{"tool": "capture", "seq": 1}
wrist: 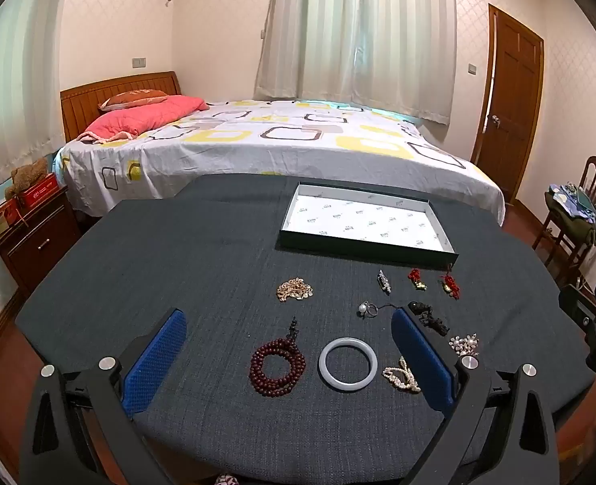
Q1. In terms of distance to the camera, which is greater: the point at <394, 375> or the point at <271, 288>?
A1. Probably the point at <271, 288>.

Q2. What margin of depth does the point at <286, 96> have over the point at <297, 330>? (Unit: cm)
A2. The gap is 149.5 centimetres.

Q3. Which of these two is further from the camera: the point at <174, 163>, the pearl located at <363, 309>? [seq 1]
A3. The point at <174, 163> is the farther one.

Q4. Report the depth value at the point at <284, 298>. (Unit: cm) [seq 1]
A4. Depth: 33.6 centimetres.

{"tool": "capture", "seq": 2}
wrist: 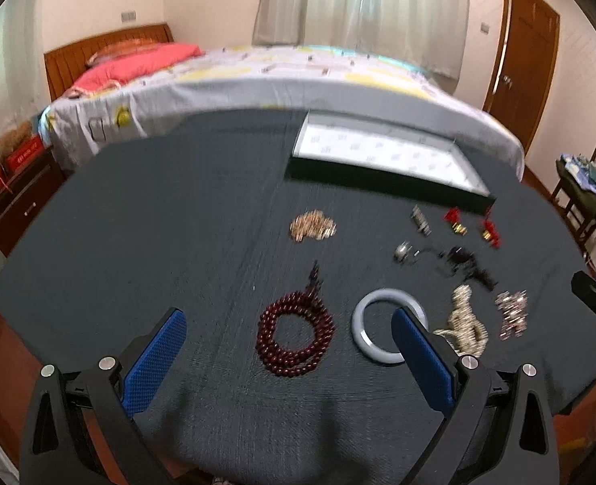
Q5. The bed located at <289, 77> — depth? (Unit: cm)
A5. The bed located at <289, 77> sits about 56.4 centimetres away.

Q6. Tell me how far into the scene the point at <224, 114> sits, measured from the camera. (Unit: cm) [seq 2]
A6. That's 54.8 centimetres.

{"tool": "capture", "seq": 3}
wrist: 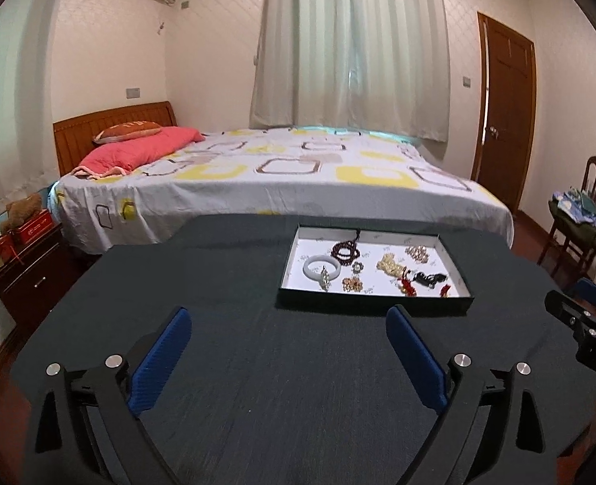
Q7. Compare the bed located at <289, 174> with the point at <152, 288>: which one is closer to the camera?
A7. The point at <152, 288> is closer.

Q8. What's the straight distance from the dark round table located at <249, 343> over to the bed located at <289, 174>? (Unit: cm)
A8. Close to 57.6 centimetres.

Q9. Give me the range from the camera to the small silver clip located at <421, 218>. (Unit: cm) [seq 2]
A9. Its depth is about 28.3 centimetres.

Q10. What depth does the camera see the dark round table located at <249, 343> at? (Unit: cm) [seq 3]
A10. It's 31.5 centimetres away.

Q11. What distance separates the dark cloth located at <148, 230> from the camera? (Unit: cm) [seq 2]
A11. The dark cloth located at <148, 230> sits about 25.6 centimetres away.

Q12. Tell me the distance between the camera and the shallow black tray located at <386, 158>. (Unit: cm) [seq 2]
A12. Maybe 39.4 centimetres.

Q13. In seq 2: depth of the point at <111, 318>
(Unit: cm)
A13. Estimated at 17.9 centimetres.

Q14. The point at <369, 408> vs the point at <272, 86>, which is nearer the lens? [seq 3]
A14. It looks like the point at <369, 408> is nearer.

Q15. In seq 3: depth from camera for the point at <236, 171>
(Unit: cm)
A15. Looks like 81.6 centimetres.

